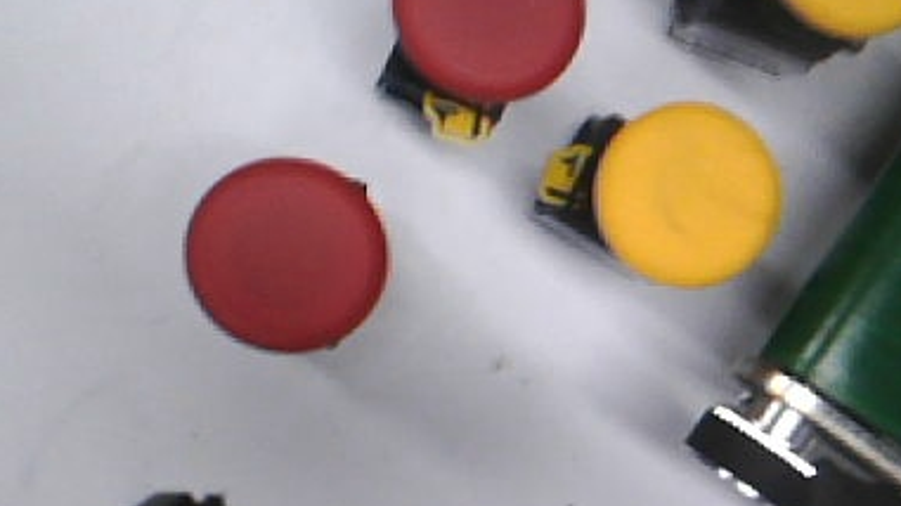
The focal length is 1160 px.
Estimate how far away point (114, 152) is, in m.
0.287
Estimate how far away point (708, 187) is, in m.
0.233
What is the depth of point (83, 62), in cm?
28.5
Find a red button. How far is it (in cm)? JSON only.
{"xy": [287, 251], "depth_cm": 22.2}
